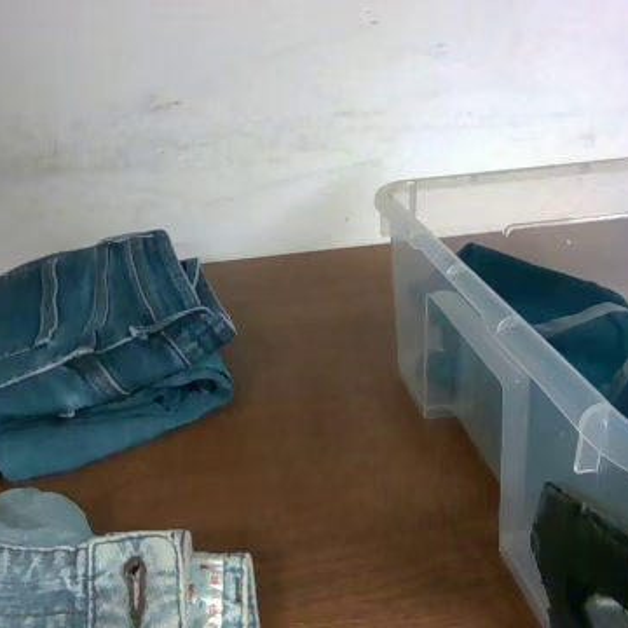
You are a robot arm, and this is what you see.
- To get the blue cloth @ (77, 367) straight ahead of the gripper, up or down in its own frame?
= down
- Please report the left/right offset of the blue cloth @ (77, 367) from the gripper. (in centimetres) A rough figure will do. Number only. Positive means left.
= +12
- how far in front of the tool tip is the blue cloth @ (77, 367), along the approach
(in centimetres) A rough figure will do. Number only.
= 25
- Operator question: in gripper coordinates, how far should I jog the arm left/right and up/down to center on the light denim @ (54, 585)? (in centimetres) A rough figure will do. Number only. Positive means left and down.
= [+9, +14]
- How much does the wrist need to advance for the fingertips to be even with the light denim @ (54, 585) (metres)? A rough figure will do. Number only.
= 0.10
